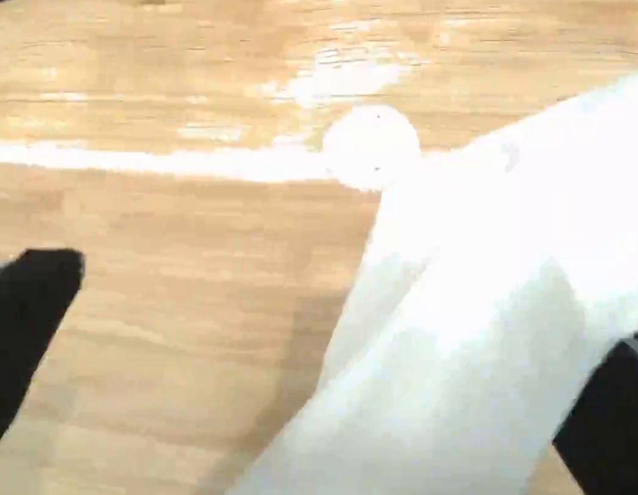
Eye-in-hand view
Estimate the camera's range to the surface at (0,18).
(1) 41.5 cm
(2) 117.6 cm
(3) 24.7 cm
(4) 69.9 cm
(3)
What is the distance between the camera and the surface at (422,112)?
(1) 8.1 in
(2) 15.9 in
(1)
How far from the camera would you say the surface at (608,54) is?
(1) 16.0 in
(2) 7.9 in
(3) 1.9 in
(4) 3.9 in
(2)
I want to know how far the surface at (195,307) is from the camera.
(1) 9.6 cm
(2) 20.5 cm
(2)
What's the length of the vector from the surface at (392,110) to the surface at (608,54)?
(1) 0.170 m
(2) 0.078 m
(2)
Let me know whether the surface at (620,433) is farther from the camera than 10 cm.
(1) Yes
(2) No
(2)
